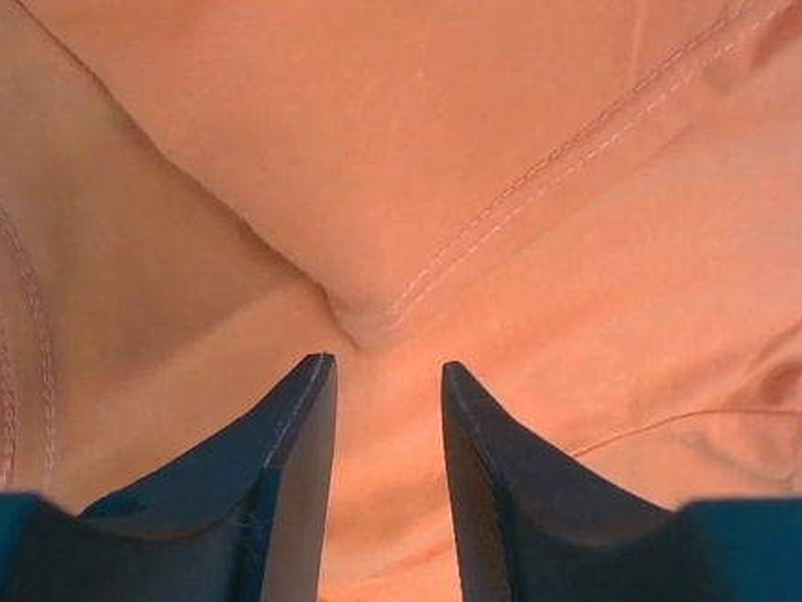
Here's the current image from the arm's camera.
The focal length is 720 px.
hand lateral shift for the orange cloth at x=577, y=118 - Right: 1.9 inches
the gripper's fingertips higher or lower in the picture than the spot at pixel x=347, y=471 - Higher
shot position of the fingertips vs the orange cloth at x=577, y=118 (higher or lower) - Lower
